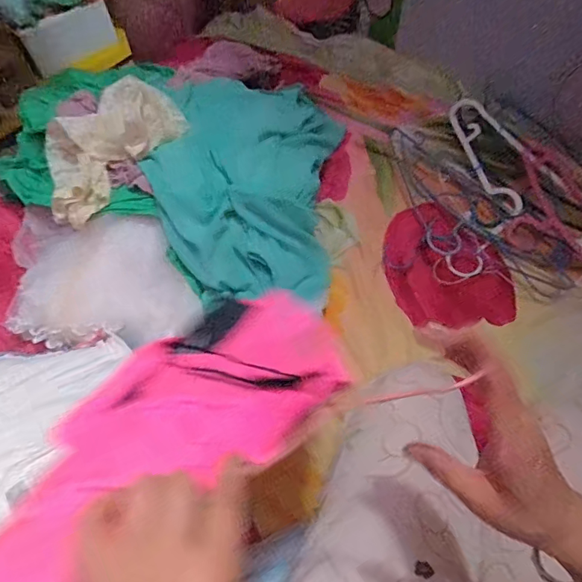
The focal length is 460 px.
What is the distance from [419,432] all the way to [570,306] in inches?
14.00

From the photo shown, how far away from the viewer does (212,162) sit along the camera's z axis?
0.66m

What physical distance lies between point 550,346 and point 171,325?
593 mm

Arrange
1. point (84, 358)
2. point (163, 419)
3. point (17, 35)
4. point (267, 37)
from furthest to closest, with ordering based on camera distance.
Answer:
point (17, 35) > point (267, 37) > point (84, 358) > point (163, 419)

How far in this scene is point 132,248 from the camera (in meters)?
0.66

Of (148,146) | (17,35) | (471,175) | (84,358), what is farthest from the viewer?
(17,35)

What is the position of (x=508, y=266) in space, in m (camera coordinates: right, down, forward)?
(0.338, -0.038, 0.709)

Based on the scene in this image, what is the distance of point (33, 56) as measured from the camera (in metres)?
1.56

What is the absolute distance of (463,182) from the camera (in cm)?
77.8

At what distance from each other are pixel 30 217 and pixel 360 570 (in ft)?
2.30

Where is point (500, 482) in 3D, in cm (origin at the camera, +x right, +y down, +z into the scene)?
(13.3, 12.2, 28.9)

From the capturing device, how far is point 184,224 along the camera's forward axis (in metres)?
0.64

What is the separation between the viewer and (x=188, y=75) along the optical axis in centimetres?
78.8

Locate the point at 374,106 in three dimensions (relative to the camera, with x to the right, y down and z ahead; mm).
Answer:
(162, -359, 885)

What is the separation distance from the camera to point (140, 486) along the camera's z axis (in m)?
0.22

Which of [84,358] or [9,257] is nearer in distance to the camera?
[84,358]

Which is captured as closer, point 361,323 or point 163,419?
point 163,419

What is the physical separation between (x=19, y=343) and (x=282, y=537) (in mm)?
471

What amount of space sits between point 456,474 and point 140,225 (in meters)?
0.53

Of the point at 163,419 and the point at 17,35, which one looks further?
the point at 17,35

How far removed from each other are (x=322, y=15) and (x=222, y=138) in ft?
1.33

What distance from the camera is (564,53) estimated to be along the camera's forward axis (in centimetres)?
66.5

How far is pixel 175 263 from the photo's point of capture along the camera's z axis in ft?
2.13
